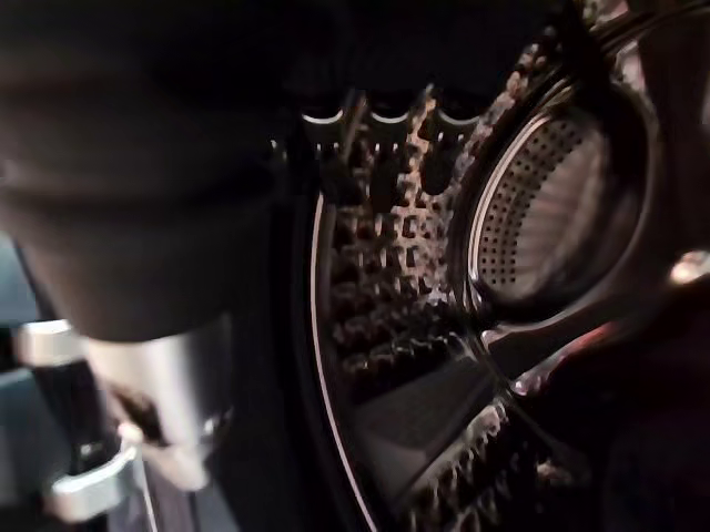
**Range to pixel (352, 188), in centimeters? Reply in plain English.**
Pixel (352, 188) sits about 14.5 centimeters away.

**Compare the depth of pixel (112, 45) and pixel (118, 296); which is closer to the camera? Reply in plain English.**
pixel (112, 45)

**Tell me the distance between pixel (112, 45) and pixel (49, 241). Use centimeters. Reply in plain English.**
Around 3.5 centimeters, point to point.

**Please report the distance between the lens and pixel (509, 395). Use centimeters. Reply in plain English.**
It's roughly 48.9 centimeters from the lens.

